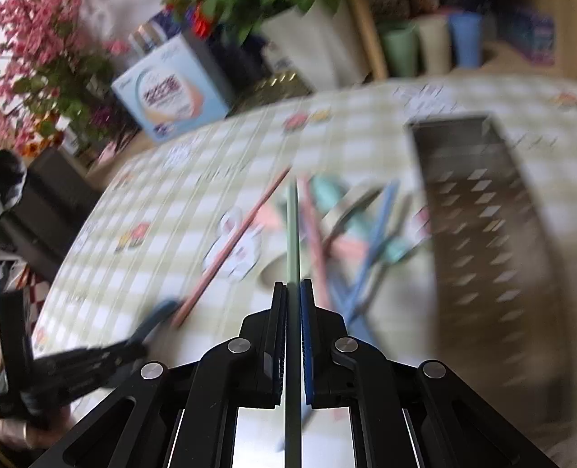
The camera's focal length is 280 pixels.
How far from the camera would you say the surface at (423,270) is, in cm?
Looks like 19.8 cm.
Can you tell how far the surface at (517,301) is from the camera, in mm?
Roughly 148 mm.
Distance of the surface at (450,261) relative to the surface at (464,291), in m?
It comes to 0.028 m.
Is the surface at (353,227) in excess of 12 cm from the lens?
Yes.
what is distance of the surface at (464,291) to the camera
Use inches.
Estimated at 6.8 in.
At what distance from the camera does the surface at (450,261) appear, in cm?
Roughly 19.1 cm from the viewpoint.
